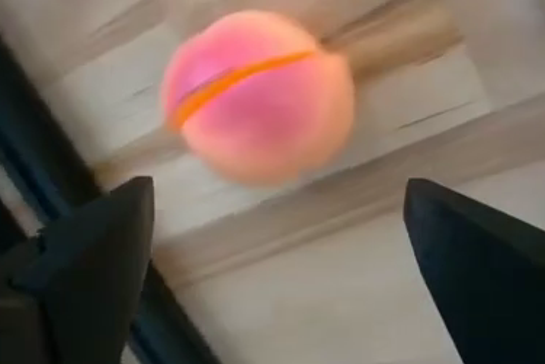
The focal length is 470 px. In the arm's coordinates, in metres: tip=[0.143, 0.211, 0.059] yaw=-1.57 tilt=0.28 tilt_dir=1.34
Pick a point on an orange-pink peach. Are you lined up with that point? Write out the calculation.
Orange-pink peach: pixel (257, 88)
Spot straight below the gripper: (296, 161)
Offset right in the picture ≈ -0.011 m
Offset up in the picture ≈ 0.021 m
Picture right, in the arm's axes = (cos(yaw), sin(yaw)) = (cos(-1.57), sin(-1.57)) = (0.001, -1.000)
Picture up, in the arm's axes = (-sin(yaw), cos(yaw)) = (1.000, 0.001)
Move = offset right * picture right + offset up * picture up = -0.011 * (0.001, -1.000) + 0.021 * (1.000, 0.001) = (0.021, 0.011) m
New position = tip + move = (0.143, 0.211) + (0.021, 0.011) = (0.164, 0.222) m
Distance to move = sqrt(0.021^2 + 0.011^2) = 0.024 m
Lined up (within 0.02 m)? 0.024 >= 0.02, so no
